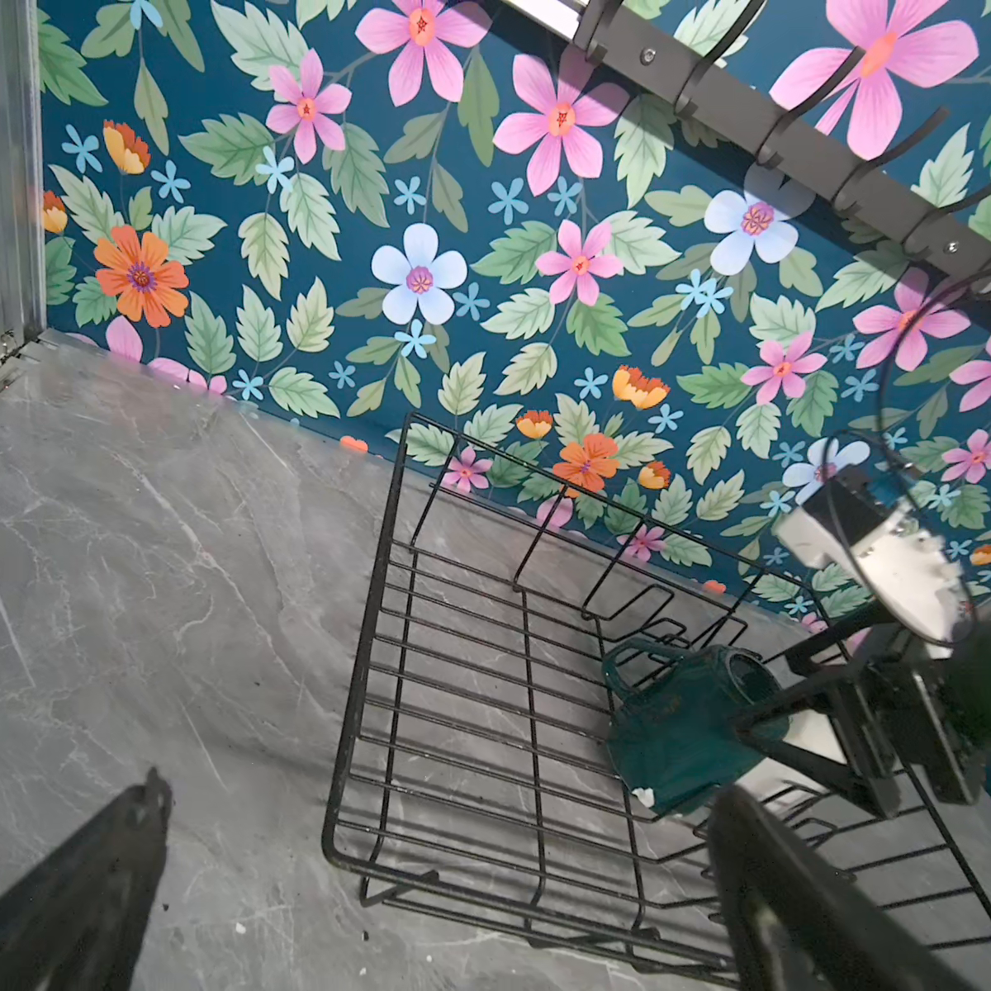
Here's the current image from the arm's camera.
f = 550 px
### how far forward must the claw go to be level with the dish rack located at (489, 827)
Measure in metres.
0.185 metres along the approach axis.

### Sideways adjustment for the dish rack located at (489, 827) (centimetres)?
From here, 3.9 centimetres to the right.

